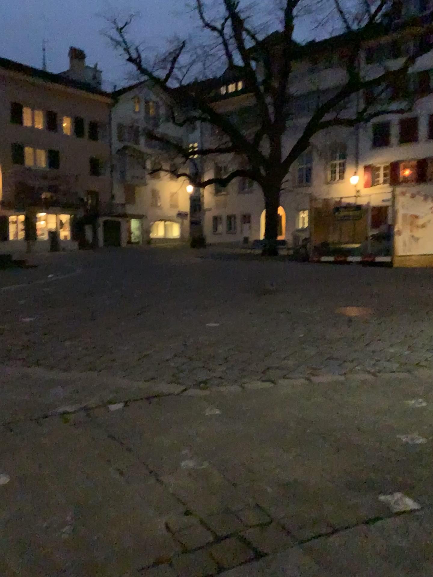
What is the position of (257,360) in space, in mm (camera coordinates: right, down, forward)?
(292, 552, 3365)

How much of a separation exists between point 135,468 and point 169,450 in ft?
0.61

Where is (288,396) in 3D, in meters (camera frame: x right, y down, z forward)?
(0.38, 0.60, 2.52)

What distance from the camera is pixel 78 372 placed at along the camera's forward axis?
3104mm

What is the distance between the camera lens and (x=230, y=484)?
5.15ft

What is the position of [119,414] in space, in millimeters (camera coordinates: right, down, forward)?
(-459, 634, 2289)

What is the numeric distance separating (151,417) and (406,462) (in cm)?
112

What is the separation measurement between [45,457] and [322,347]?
2420 millimetres

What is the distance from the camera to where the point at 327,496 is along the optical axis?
1503mm

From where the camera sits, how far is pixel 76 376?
300 cm

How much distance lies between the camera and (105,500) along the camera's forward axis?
1.48 meters

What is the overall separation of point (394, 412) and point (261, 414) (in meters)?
0.62

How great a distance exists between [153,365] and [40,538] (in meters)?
2.01

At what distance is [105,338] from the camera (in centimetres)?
412

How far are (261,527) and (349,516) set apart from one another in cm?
27

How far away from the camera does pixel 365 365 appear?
3.14 meters

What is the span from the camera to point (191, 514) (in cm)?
139

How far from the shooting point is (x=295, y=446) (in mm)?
1871
